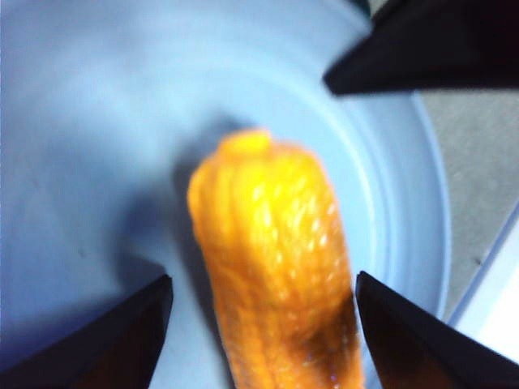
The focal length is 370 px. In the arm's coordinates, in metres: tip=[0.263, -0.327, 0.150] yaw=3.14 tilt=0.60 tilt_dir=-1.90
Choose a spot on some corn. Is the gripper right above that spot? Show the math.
Corn: at (275, 259)
Going straight down, the gripper lands at: (268, 283)
Gap right in the image: about -0.002 m
Gap up in the image: about 0.008 m
Image right, in the arm's axes = (cos(yaw), sin(yaw)) = (cos(3.14), sin(3.14)) = (-1.000, 0.002)
Image up, in the arm's axes = (-sin(yaw), cos(yaw)) = (-0.002, -1.000)
Move = gap right * image right + gap up * image up = -0.002 * (-1.000, 0.002) + 0.008 * (-0.002, -1.000) = (0.002, -0.008) m
Target = tip + move = (0.263, -0.327) + (0.002, -0.008) = (0.265, -0.335) m
Length of the move = sqrt(0.002^2 + (-0.008)^2) = 0.008 m
Lined up (within 0.02 m)? 0.008 < 0.02, so yes
